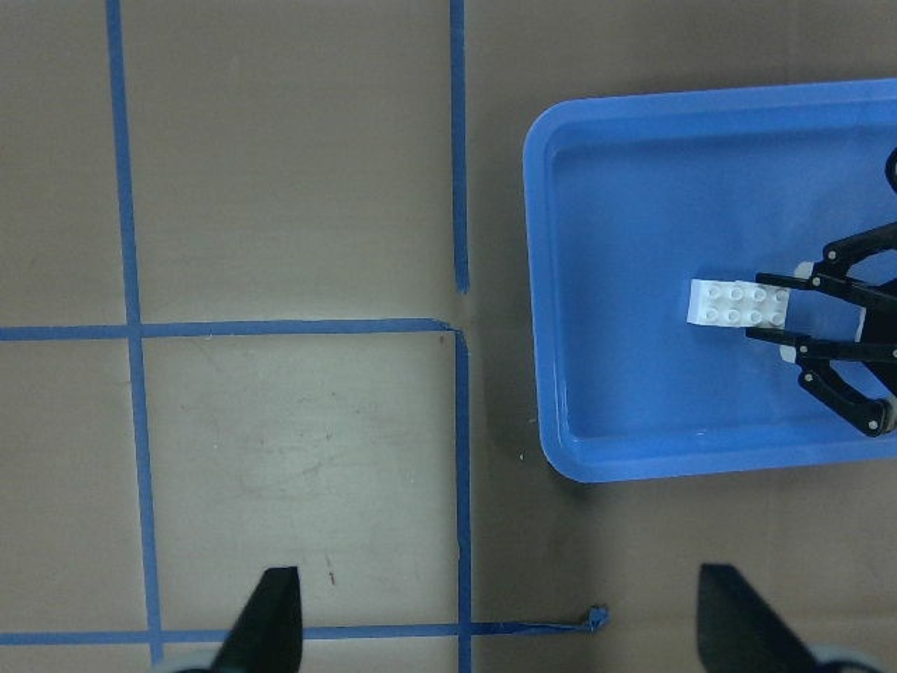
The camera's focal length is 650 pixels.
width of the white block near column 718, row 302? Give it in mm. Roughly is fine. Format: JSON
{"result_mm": 33}

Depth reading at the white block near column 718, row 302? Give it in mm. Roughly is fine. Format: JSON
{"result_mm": 464}

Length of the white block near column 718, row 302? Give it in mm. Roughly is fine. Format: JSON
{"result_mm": 68}

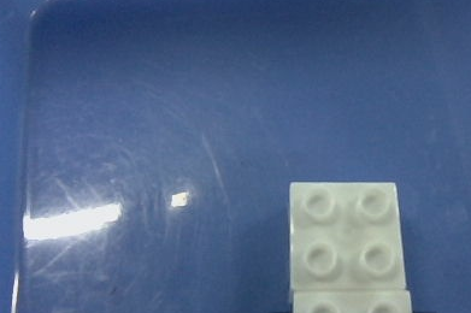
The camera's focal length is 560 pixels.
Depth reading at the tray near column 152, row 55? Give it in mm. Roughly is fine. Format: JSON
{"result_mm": 206}

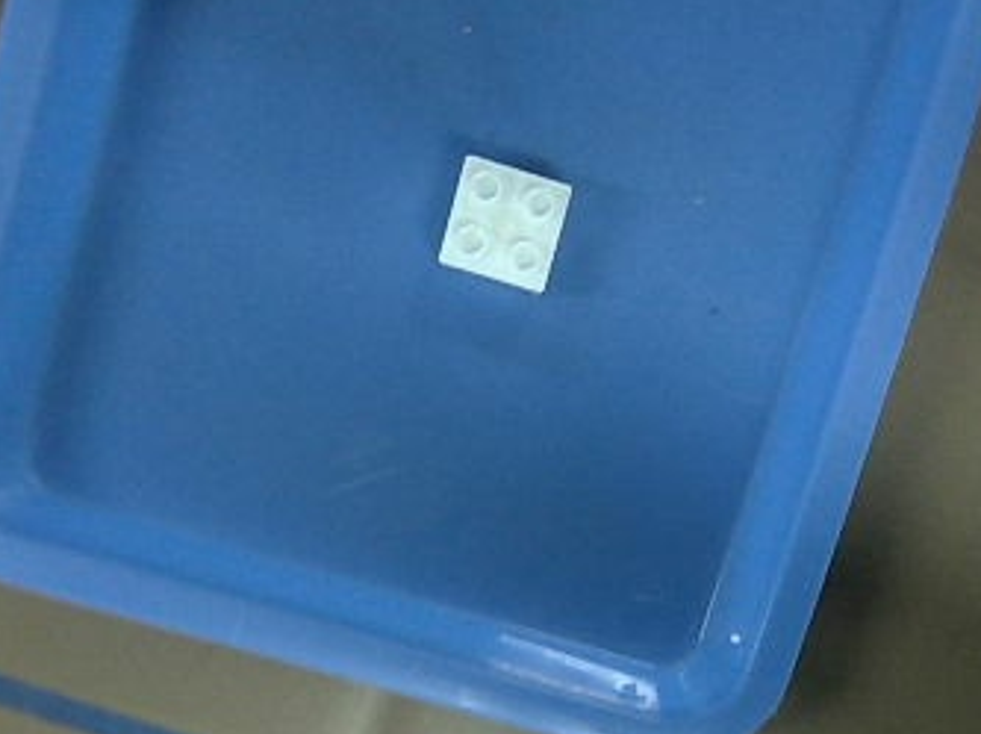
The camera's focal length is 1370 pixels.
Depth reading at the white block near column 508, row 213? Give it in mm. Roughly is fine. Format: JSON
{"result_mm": 398}

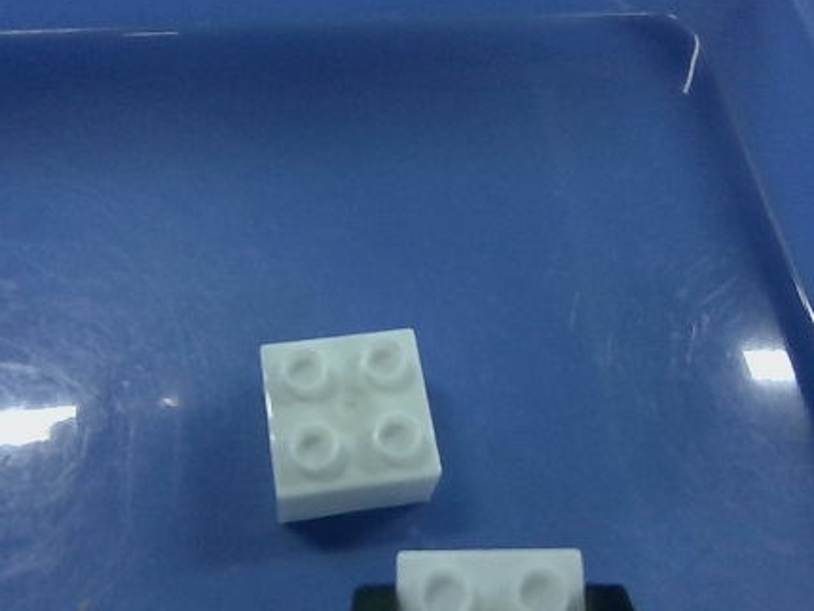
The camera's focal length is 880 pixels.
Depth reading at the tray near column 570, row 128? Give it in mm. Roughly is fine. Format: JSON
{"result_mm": 240}

